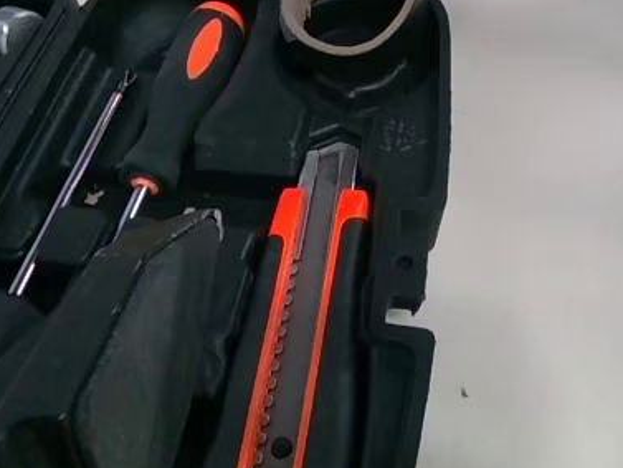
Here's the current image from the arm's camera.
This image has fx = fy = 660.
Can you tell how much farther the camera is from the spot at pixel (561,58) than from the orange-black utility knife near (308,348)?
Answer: About 58 mm
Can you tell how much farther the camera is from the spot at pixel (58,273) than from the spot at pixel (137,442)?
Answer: About 118 mm
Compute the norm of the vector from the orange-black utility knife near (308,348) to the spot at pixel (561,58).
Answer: About 146 mm
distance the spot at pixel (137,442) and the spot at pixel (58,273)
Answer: About 130 mm
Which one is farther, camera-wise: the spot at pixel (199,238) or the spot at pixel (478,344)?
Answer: The spot at pixel (478,344)
